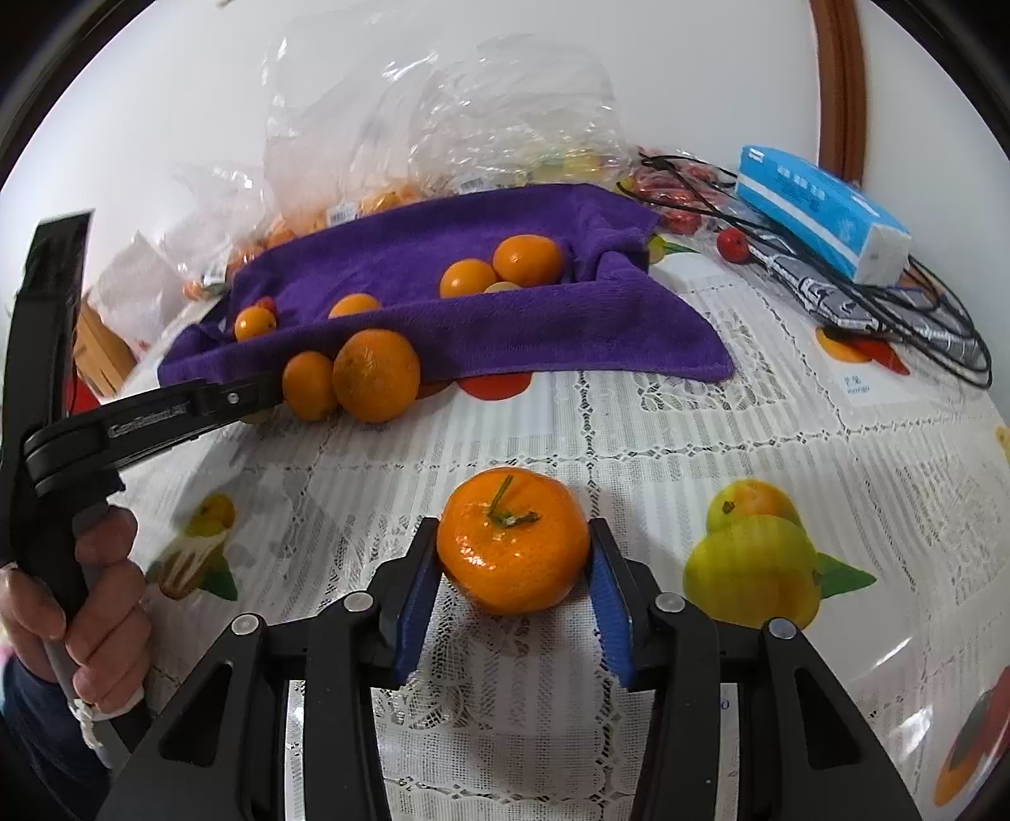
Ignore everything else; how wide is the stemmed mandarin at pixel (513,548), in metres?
Approx. 0.04 metres.

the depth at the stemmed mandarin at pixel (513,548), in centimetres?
Approx. 9 centimetres.

